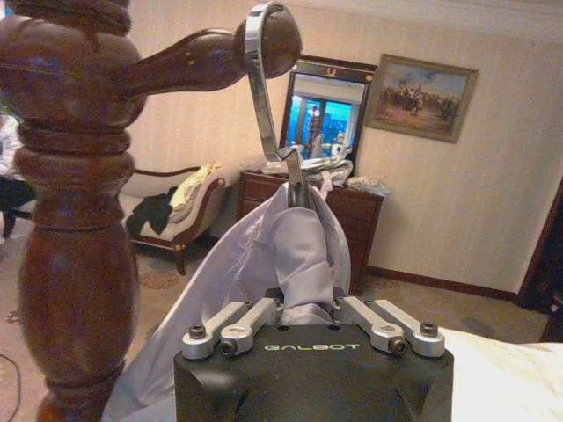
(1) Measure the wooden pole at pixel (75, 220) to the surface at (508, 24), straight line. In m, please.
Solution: approximately 3.669 m
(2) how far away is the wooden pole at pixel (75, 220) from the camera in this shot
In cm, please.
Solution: approximately 23.1 cm
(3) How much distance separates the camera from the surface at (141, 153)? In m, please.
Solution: approximately 3.440 m
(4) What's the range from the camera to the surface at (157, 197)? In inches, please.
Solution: approximately 124.7 in
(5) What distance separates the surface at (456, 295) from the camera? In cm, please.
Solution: approximately 334.1 cm
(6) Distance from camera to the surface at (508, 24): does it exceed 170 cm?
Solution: yep
